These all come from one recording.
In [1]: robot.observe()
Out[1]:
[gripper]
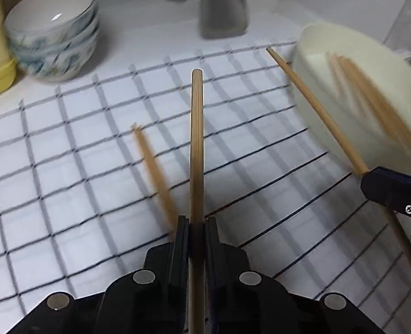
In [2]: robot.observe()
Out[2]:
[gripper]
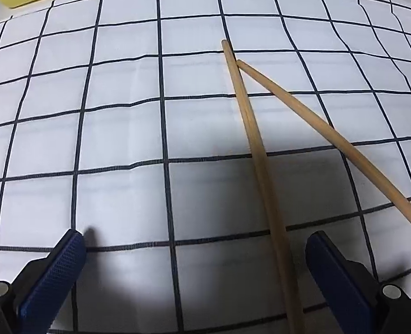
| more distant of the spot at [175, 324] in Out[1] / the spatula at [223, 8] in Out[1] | The spatula at [223, 8] in Out[1]. |
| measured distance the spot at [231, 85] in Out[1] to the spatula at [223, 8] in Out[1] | 13.8 cm. |
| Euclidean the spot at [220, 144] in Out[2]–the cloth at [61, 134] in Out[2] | 8.7 cm. |
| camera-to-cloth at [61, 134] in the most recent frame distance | 13.7 cm. |
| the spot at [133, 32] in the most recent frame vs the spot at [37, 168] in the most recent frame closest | The spot at [37, 168] in the most recent frame. |
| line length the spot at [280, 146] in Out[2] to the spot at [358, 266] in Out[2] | 7.4 cm. |
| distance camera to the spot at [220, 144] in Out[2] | 13.7 cm. |
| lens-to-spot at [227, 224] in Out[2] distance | 11.9 cm. |
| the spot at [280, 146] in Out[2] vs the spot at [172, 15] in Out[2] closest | The spot at [280, 146] in Out[2]. |
